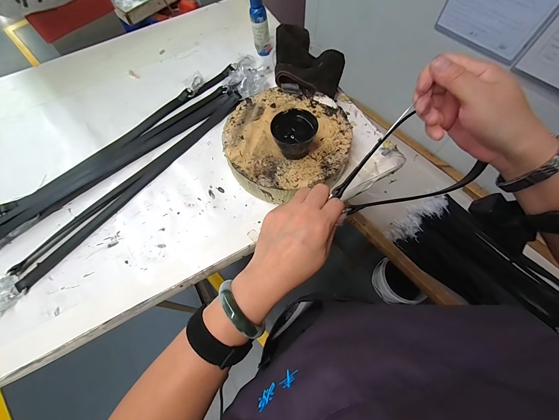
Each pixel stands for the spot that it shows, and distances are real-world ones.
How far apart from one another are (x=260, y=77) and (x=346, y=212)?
13.82 inches

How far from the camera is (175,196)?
42.0 cm

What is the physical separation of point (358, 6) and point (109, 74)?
762 mm

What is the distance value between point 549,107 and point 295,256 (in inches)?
30.93

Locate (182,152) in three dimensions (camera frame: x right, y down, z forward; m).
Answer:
(-0.175, -0.103, 0.458)

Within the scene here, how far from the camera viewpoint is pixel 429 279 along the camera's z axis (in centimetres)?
73.5

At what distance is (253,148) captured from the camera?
38.9 cm

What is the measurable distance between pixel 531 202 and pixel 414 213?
62.5 centimetres

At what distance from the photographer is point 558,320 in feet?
2.247

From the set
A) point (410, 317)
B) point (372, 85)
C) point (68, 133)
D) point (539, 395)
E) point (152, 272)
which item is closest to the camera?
point (539, 395)

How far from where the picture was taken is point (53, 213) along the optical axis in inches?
16.19

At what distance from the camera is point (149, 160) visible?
0.451 meters

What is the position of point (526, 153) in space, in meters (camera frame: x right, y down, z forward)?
(0.220, -0.050, 0.227)

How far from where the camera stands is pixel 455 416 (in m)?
0.136

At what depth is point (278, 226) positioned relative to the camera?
26.1cm

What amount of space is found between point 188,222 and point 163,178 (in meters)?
0.100

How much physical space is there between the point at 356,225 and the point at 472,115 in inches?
25.09

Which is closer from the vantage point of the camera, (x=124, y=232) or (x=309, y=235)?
(x=309, y=235)

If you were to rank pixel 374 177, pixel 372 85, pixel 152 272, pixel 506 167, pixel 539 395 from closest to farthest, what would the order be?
1. pixel 539 395
2. pixel 506 167
3. pixel 152 272
4. pixel 374 177
5. pixel 372 85

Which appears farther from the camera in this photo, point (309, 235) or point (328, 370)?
point (309, 235)

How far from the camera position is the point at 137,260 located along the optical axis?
1.244ft

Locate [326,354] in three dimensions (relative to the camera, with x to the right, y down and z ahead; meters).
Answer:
(0.037, 0.114, 0.201)
